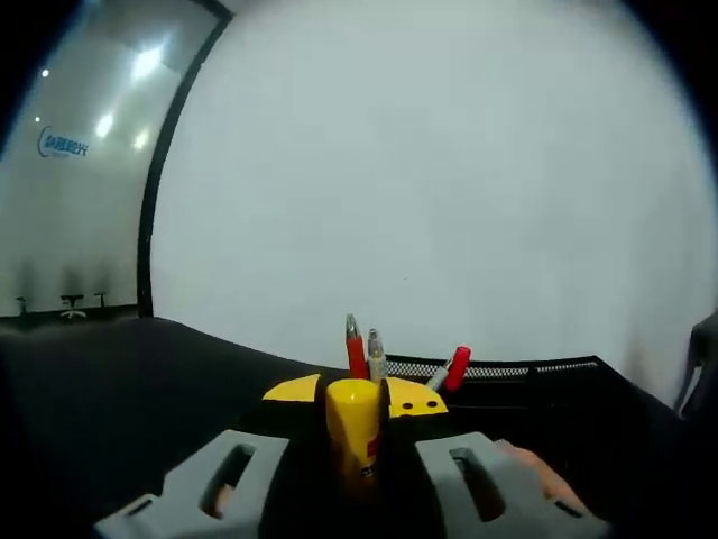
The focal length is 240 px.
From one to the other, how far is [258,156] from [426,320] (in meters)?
0.468

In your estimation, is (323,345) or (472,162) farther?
(323,345)

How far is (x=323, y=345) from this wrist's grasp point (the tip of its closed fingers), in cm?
29.8

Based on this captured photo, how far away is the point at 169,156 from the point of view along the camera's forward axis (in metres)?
0.577

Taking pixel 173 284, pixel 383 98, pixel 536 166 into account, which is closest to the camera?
pixel 536 166

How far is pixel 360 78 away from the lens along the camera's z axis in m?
0.383

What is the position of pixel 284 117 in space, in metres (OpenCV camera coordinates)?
(-0.158, -0.333, 0.432)

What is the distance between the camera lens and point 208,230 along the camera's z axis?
49.2 cm

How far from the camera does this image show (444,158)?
1.134 feet

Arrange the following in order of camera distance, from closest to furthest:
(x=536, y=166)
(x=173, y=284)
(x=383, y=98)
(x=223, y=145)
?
(x=536, y=166), (x=383, y=98), (x=223, y=145), (x=173, y=284)

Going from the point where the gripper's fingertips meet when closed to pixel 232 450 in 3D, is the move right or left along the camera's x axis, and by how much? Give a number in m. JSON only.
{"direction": "left", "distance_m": 0.046}

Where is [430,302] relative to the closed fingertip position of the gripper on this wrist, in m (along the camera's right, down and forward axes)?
(0.104, -0.002, 0.229)

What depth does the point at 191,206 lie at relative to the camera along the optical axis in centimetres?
51.6

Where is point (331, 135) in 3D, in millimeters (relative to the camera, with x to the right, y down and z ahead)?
(-47, -252, 400)

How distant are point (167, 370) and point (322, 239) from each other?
1.173ft

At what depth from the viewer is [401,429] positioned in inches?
2.62

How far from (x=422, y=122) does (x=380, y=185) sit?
0.474 ft

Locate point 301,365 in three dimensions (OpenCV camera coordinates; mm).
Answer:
(-98, 172, 392)

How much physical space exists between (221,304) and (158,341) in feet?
0.609

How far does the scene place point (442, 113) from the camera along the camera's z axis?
342 mm

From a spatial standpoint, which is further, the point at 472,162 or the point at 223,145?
the point at 223,145

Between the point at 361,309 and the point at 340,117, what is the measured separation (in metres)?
0.362

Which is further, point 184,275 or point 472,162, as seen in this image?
point 184,275

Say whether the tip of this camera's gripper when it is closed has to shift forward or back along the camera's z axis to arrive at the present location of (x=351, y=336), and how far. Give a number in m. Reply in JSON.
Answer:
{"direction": "forward", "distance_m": 0.029}

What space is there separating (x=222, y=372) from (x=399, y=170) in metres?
0.445

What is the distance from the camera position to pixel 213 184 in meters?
0.489

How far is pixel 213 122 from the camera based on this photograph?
50.5 cm
